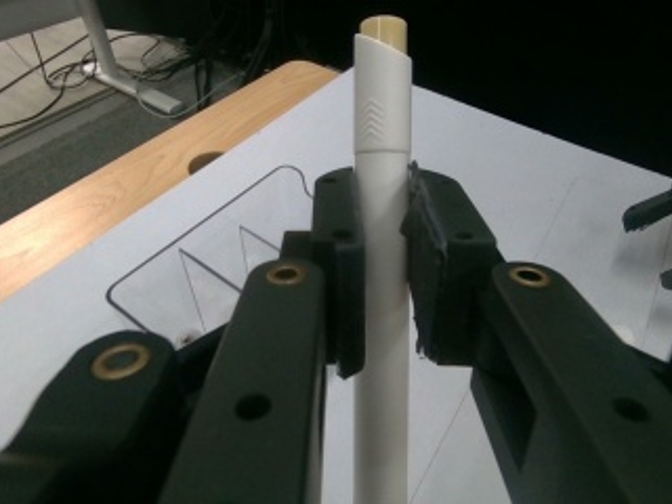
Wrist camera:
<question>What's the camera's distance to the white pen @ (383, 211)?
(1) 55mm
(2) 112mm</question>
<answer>2</answer>
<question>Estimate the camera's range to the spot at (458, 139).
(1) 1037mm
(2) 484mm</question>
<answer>2</answer>
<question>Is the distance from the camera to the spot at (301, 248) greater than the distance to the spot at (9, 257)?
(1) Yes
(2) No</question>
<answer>2</answer>
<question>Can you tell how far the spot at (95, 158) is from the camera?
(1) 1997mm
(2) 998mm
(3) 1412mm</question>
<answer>3</answer>
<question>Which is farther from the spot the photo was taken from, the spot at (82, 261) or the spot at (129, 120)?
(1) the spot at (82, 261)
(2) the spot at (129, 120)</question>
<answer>2</answer>
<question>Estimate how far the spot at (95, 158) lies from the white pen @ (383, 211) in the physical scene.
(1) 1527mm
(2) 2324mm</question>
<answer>1</answer>
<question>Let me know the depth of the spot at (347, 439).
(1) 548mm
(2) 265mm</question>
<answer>2</answer>
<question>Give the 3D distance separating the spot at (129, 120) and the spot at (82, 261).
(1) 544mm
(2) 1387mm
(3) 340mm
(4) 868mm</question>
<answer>2</answer>
